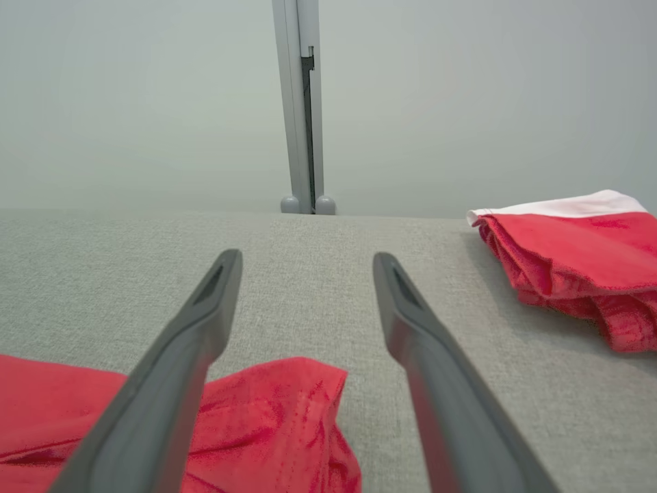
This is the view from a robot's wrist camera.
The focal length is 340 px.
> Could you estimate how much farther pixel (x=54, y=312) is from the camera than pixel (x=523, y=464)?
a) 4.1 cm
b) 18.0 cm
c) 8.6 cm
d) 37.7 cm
b)
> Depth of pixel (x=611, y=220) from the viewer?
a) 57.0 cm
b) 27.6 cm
b)
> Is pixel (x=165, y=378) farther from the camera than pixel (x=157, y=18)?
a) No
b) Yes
a)
